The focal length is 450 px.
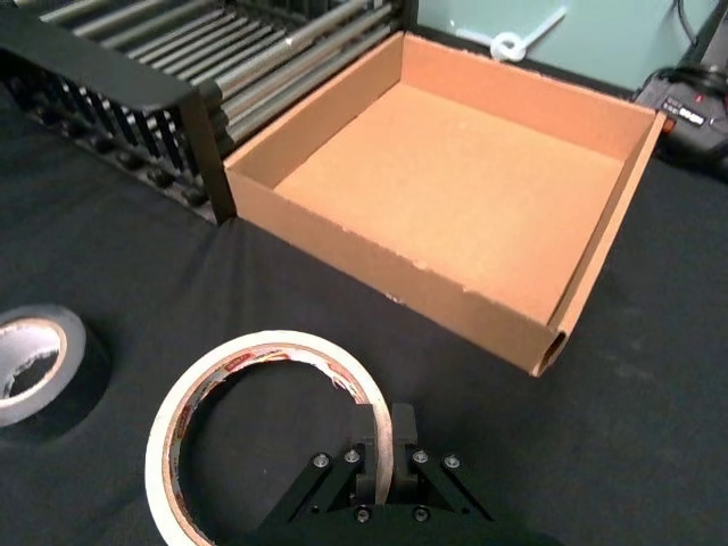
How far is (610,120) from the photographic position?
30.2cm

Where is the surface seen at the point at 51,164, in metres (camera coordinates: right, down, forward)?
(-0.224, -0.082, 0.315)

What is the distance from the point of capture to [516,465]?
0.19 m

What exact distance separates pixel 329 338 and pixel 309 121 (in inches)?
5.99

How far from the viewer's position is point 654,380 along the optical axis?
213 mm

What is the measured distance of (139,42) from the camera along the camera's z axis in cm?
39.0

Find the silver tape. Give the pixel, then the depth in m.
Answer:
(72, 342), 0.196 m

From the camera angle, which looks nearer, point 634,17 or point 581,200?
point 581,200

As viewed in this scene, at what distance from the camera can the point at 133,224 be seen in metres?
0.28

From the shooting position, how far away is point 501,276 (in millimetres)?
251

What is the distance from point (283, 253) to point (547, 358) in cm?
15.3

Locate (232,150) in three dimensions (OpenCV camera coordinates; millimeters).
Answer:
(-77, -75, 258)

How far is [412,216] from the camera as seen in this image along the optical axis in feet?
0.92

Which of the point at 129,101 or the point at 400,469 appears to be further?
the point at 129,101

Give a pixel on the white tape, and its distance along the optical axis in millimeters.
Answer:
(267, 345), 197 millimeters

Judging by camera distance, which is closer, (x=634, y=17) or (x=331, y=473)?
(x=331, y=473)

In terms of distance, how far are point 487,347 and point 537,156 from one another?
0.17 meters

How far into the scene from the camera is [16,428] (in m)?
0.18

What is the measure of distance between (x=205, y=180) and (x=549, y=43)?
0.32m
